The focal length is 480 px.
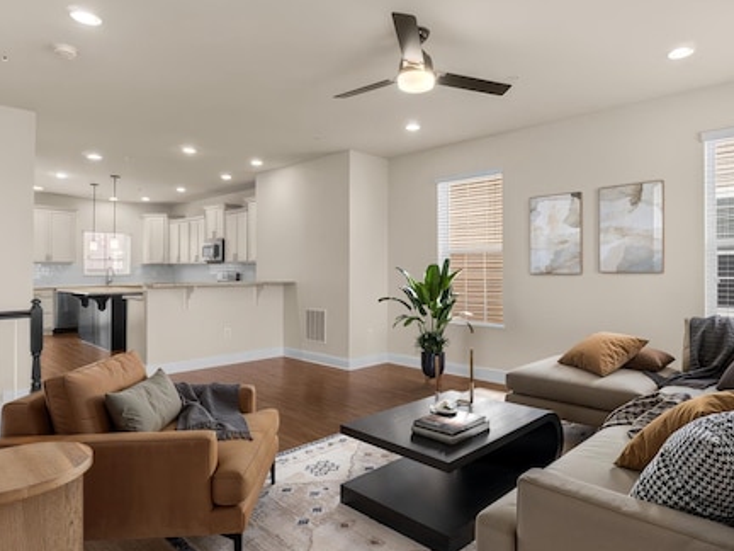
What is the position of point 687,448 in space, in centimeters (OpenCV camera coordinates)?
(86, 46, 125)

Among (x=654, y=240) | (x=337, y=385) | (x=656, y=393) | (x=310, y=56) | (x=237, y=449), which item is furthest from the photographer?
(x=337, y=385)

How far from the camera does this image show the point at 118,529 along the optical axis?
6.42 ft

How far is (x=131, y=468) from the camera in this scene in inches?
76.4

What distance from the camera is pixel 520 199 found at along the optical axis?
5.09 meters

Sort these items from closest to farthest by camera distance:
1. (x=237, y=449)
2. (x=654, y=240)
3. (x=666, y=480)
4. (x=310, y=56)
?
(x=666, y=480) → (x=237, y=449) → (x=310, y=56) → (x=654, y=240)

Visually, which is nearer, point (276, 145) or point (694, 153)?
point (694, 153)

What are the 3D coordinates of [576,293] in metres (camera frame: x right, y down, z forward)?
(2.07, 0.17, 4.65)

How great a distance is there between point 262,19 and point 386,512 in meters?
2.83

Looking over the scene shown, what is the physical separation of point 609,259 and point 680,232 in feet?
2.05

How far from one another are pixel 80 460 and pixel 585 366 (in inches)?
126

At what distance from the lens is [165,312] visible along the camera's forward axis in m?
5.97

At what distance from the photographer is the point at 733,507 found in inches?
46.7

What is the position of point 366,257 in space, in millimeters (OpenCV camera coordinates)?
(7, -230, 6213)

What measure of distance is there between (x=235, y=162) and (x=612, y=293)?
5008mm

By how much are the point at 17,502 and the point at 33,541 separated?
0.47ft

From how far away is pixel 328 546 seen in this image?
7.29 ft

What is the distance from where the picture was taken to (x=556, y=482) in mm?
1413

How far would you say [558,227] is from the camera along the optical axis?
188 inches

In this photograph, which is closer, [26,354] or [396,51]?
[396,51]

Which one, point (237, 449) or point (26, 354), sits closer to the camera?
point (237, 449)

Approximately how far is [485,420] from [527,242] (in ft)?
9.72

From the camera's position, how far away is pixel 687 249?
13.0ft
